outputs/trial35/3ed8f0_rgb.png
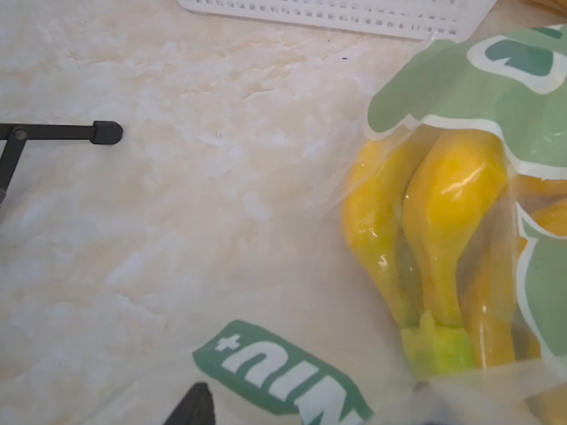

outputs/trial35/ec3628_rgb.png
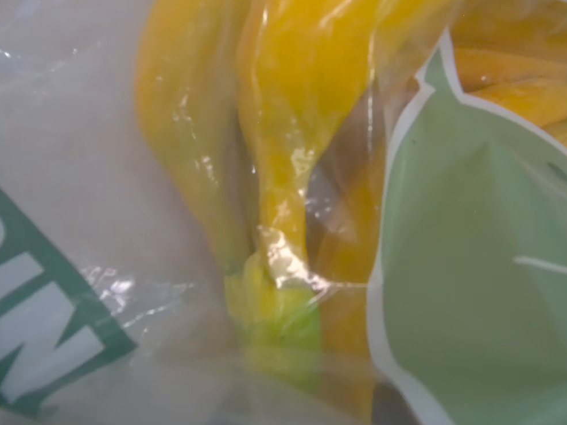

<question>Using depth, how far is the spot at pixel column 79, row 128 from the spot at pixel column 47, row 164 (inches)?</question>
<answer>0.7</answer>
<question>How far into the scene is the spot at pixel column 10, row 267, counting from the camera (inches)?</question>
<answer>5.2</answer>
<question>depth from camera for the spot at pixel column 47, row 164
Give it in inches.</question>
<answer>5.7</answer>
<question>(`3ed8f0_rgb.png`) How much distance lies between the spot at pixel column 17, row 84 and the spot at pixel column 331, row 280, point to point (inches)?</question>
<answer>12.3</answer>
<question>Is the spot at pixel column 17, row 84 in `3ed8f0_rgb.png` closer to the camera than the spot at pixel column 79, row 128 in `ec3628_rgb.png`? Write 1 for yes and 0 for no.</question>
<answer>0</answer>
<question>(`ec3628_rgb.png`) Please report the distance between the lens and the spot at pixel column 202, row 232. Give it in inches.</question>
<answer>5.5</answer>
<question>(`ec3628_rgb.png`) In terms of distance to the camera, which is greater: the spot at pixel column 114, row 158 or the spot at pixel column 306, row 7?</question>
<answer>spot at pixel column 114, row 158</answer>
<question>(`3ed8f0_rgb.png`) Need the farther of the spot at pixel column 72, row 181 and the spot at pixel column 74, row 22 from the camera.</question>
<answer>spot at pixel column 74, row 22</answer>
